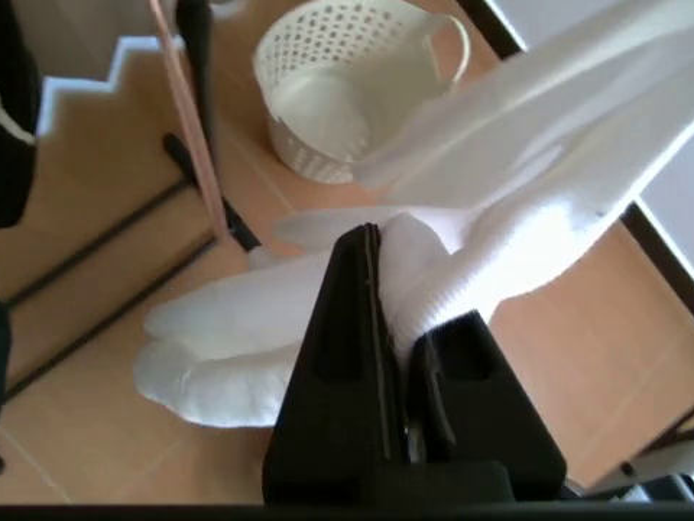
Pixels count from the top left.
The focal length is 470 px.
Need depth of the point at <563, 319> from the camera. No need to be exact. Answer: Around 1387 millimetres.
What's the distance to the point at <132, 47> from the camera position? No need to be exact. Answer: Around 1205 millimetres.
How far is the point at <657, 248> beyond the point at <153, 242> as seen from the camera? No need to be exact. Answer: Around 274 millimetres.
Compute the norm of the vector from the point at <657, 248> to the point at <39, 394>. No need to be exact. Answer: Around 1722 millimetres.
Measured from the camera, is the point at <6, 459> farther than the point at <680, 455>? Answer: Yes.
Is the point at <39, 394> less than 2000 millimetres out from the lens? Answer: Yes.
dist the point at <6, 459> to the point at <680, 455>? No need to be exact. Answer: Around 1249 millimetres.
